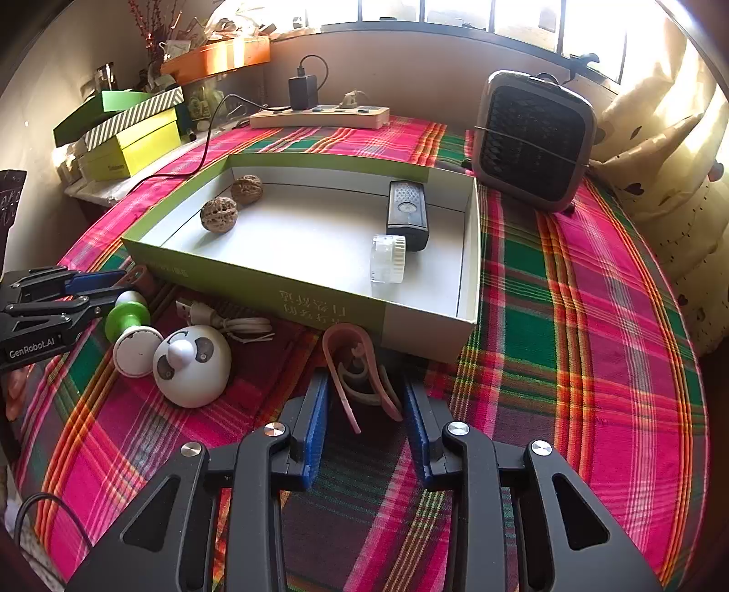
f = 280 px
**Question:** What's the camera depth reading for the small fan heater near (533,141)? In m, please.
**Answer:** 0.188 m

**Question:** does the charger near (303,92) sit further than 0.6 m away from the lens
**Answer:** no

**Question:** In three-dimensional space, how far apart are the green-capped white stamp near (130,329) and the small fan heater near (533,141)? In m, please.
**Answer:** 0.328 m

**Question:** what depth is the surface at (579,178) at
In m, please.
**Answer:** 0.184 m

